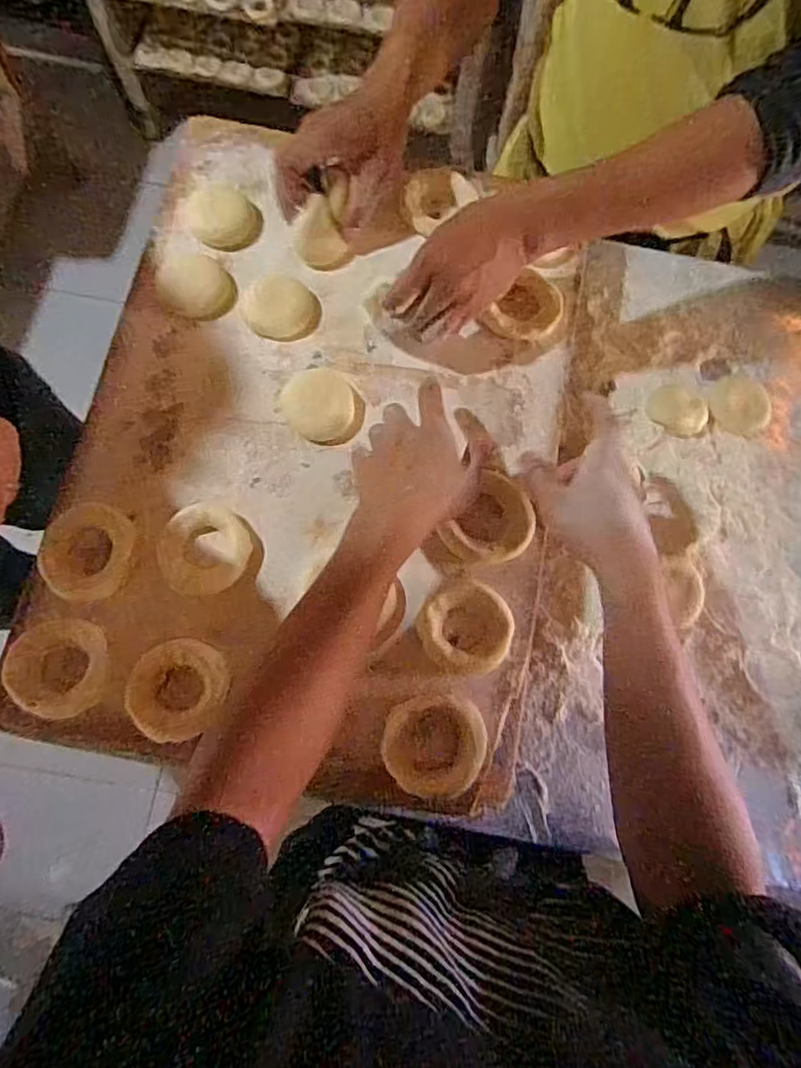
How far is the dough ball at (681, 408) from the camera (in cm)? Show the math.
Edge pixels: (645, 411), (709, 411)
Physical span ≈ 6.5 cm
Span in pixels = 709 - 645 = 64 px
Focal length ≈ 600 px
Depth = focal length * physical span / span in pixels = 600 * 6.5 / 64 = 60.9 cm
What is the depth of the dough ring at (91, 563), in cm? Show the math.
Edge pixels: (38, 553), (133, 553)
Physical span ≈ 7.9 cm
Span in pixels = 133 - 38 = 95 px
Depth = focal length * physical span / span in pixels = 600 * 7.9 / 95 = 49.9 cm
